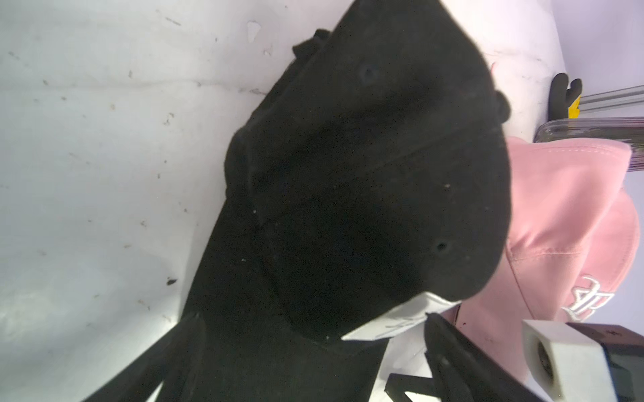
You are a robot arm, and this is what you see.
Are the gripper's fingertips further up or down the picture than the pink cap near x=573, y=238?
down
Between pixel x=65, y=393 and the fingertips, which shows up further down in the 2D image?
pixel x=65, y=393
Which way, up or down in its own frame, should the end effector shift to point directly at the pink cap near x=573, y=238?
down
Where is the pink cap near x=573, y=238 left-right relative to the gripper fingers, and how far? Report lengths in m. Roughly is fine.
0.21m to the right
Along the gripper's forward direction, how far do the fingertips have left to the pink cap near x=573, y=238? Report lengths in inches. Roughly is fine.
about 3in
